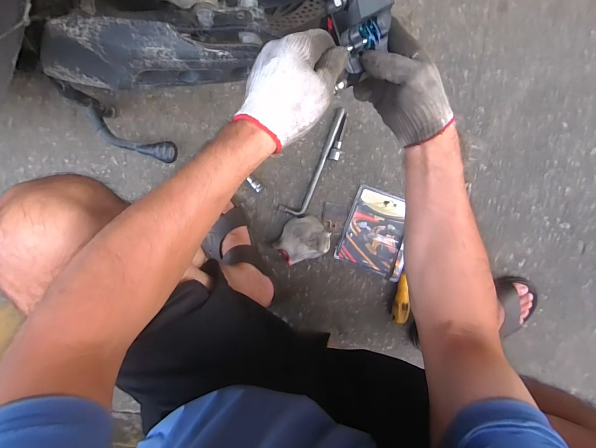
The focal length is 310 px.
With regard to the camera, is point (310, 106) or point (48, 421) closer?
point (48, 421)

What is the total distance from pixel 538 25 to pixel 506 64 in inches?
3.26

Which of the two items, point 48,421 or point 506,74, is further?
point 506,74

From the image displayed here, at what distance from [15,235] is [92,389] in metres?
0.14

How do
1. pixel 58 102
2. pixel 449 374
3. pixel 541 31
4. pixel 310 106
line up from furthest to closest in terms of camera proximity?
pixel 58 102, pixel 541 31, pixel 449 374, pixel 310 106

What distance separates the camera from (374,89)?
0.38 m

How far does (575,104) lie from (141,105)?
2.893ft

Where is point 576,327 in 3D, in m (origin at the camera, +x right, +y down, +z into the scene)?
(0.605, 0.224, 0.670)

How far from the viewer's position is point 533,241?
25.38 inches

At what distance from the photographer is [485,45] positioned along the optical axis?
59.4 cm

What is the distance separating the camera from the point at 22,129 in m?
0.71

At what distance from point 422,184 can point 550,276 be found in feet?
1.67

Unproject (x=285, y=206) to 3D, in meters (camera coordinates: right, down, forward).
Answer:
(-0.027, -0.037, 0.662)

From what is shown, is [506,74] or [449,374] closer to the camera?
[449,374]

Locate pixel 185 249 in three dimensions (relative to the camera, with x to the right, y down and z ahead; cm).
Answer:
(-9.7, 2.2, 26.8)

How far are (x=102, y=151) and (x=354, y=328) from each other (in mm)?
700

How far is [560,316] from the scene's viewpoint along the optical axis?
2.187ft

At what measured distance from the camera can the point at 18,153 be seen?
724 mm

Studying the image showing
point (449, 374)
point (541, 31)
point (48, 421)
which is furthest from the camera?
point (541, 31)

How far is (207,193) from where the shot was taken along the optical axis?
0.26 m

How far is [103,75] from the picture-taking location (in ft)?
1.18

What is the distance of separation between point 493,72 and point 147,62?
2.027 ft

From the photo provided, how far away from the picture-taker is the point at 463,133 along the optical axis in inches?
24.70
